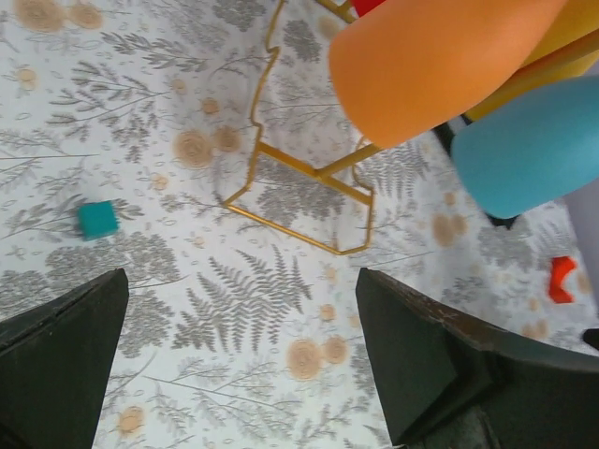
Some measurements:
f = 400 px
remaining end effector advance to the small cube: 12.8 centimeters
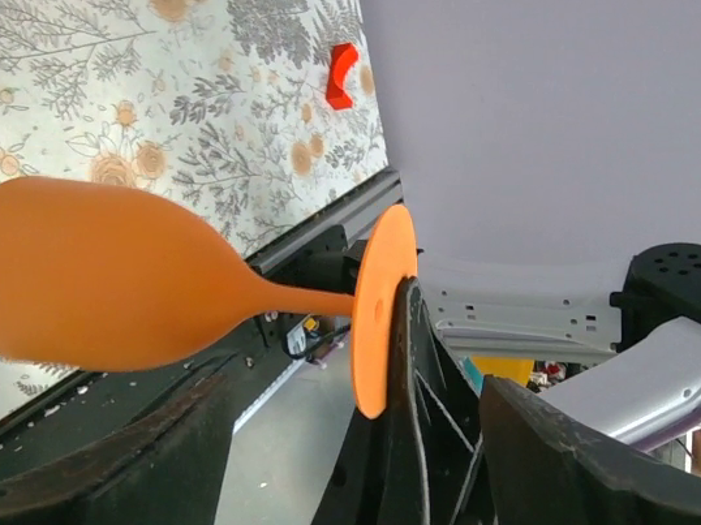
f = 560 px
remaining end effector advance to the stem located at 302,302: 5.5 centimeters
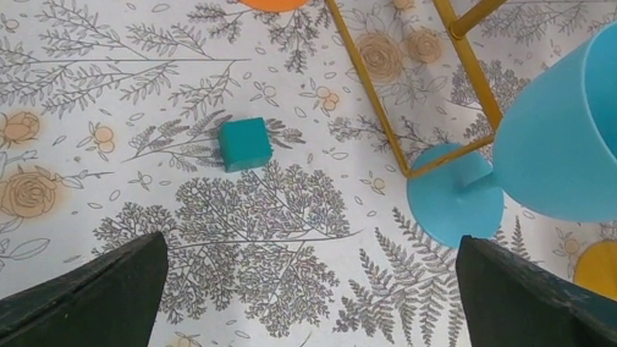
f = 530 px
remaining end effector advance to the small teal cube: 13.4 centimeters
